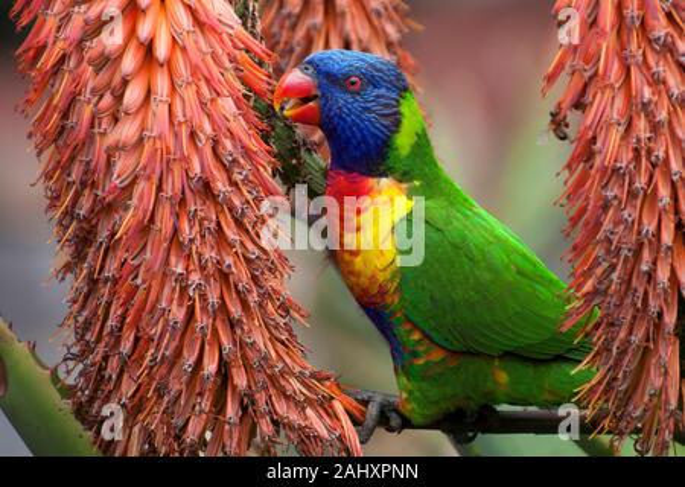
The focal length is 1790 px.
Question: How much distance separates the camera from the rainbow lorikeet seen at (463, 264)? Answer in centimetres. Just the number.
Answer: 63.1

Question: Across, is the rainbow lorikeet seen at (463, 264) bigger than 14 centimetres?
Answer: No

